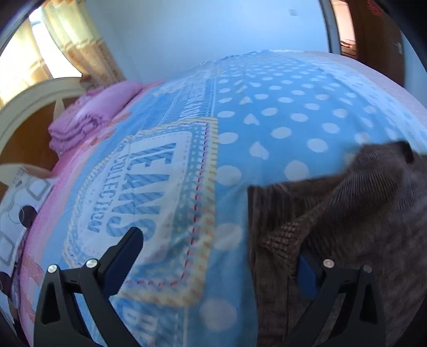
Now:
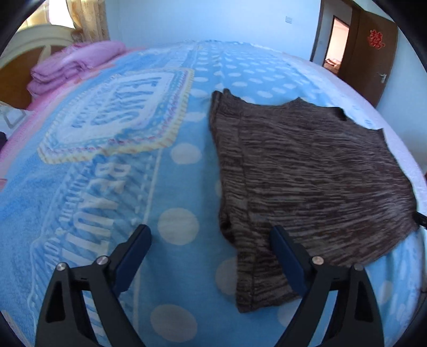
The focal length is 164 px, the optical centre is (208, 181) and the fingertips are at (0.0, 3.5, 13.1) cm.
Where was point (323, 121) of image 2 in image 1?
[399, 183]
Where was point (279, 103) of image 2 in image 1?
[341, 166]
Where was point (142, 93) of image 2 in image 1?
[156, 180]
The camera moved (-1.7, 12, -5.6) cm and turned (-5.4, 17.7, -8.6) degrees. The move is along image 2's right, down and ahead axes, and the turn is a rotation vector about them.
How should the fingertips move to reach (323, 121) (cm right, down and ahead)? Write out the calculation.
Same point in image 1: (399, 183)
Lens distortion: too large to triangulate
Depth by eye: about 21.0 cm
Right of the camera: about 19.3 cm
Down from the camera: about -10.0 cm
From the fingertips = (right, down, depth) - fingertips = (19.3, -10.0, 21.0) - (0.0, 3.5, 13.1) = (19.3, -13.5, 7.9) cm
Between the fingers? no
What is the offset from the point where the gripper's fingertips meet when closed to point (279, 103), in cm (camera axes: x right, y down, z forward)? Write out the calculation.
Same point in image 1: (341, 166)
Lens distortion: too large to triangulate
Depth by eye: about 25.2 cm
Right of the camera: about 12.9 cm
Down from the camera: about -14.1 cm
From the fingertips = (right, down, depth) - fingertips = (12.9, -14.1, 25.2) - (0.0, 3.5, 13.1) = (12.9, -17.6, 12.1) cm
Between the fingers? no
